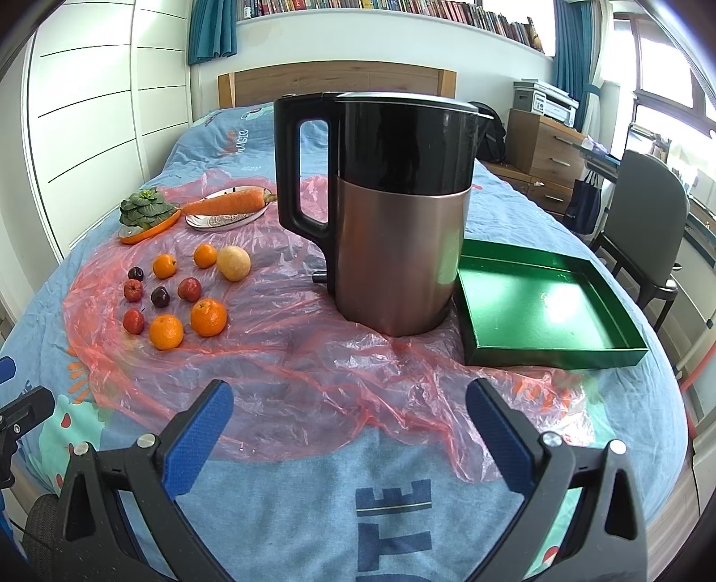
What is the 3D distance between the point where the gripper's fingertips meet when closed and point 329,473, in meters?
0.114

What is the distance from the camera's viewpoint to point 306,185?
1.948 ft

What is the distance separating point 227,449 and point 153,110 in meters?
1.819

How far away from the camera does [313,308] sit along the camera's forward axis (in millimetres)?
316

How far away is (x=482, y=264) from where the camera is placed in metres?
0.393

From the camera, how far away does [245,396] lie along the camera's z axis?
0.229 m

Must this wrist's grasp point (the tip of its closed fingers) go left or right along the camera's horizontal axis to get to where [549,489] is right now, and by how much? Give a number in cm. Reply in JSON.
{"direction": "right", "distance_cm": 4.8}

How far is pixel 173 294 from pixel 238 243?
135 mm

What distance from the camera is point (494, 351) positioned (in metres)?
0.235

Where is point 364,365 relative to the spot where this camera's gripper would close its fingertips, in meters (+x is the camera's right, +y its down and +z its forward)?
(0.012, 0.022, 0.112)

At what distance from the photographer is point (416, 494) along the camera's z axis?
169mm

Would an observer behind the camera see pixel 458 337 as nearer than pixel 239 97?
Yes

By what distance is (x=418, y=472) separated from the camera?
182 millimetres

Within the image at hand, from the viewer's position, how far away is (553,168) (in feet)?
4.155

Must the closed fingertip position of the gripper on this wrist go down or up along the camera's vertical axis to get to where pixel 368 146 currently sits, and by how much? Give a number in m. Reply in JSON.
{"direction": "up", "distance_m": 0.155}

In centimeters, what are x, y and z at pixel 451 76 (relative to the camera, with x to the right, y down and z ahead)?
(64.6, -142.3, 123.1)

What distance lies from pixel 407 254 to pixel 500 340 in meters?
0.157

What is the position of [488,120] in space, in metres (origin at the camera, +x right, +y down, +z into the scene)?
(0.125, -0.161, 0.185)

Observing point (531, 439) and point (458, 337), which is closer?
point (531, 439)

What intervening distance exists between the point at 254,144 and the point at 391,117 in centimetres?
111.7

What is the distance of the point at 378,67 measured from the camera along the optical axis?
1.252 metres

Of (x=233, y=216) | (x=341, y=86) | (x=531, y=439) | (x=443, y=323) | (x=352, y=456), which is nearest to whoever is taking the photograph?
(x=531, y=439)

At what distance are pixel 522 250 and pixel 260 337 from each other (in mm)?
411

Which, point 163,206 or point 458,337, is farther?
point 163,206

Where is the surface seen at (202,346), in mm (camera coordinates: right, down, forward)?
(-166, 53, 276)

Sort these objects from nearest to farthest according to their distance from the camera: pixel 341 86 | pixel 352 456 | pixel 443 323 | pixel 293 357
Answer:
pixel 352 456
pixel 293 357
pixel 443 323
pixel 341 86

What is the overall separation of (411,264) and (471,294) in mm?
149
